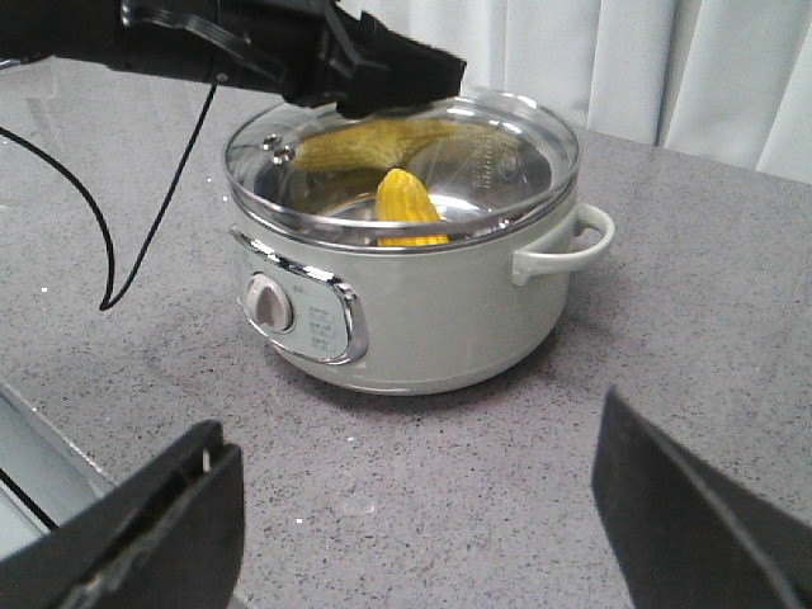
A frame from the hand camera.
side shift to align with the corn at 401,202 = 0.006 meters left
side shift to align with the round knob = 0.087 meters left
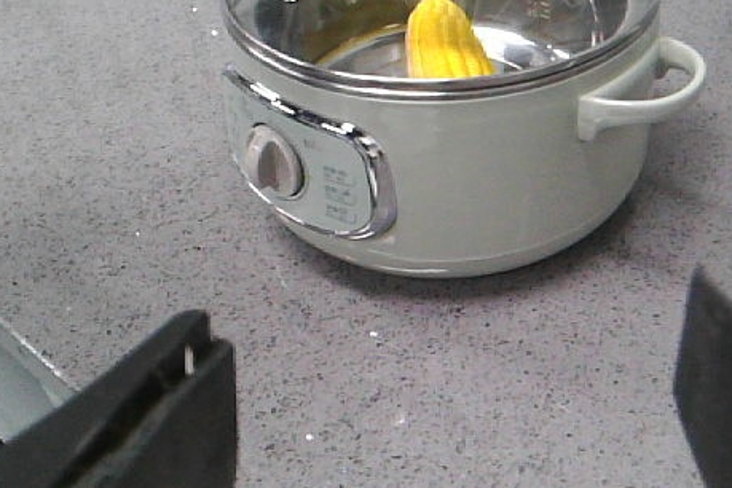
side shift to align with the round knob at 271,165 = 0.086 meters left
side shift to align with the pot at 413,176 = 0.015 meters left
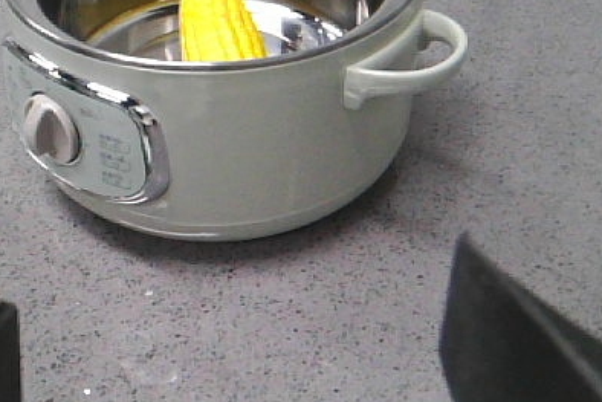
side shift to align with the pot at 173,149 = 0.023 meters left
side shift to align with the round knob = 0.088 meters left
